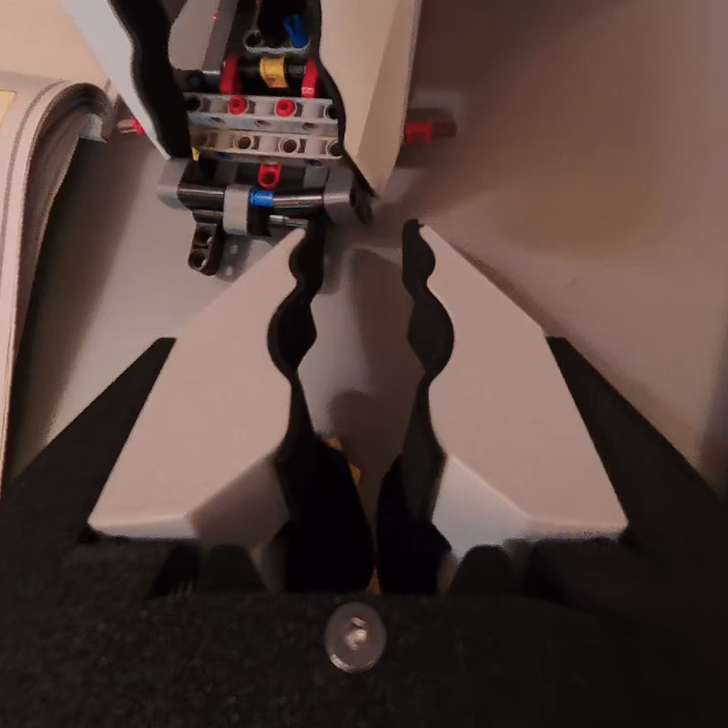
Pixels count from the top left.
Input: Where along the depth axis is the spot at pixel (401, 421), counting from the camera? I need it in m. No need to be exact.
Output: 0.16 meters.
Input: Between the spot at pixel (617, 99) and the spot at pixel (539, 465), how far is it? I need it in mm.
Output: Looks like 145 millimeters.
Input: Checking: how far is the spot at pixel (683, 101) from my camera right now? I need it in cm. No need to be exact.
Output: It's about 15 centimeters away.
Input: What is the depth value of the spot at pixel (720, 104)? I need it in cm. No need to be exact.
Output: That's 15 centimeters.
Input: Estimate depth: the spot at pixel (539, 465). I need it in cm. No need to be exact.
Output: That's 7 centimeters.
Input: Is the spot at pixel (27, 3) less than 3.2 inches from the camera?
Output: no
